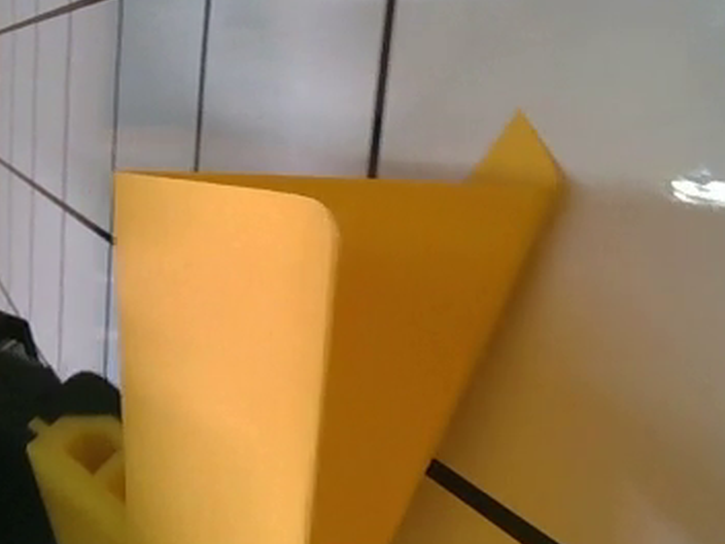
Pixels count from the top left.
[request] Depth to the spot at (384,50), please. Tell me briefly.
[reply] The distance from the camera to the spot at (384,50) is 15.8 centimetres.
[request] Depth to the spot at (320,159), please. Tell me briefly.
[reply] The distance from the camera to the spot at (320,159) is 18.0 centimetres.
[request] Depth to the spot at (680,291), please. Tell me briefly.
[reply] The distance from the camera to the spot at (680,291) is 10.2 centimetres.
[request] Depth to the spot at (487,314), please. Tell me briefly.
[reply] The distance from the camera to the spot at (487,314) is 12.3 centimetres.
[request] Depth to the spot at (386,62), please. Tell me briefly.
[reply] The distance from the camera to the spot at (386,62) is 15.7 centimetres.
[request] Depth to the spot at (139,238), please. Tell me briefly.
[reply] The distance from the camera to the spot at (139,238) is 14.3 centimetres.
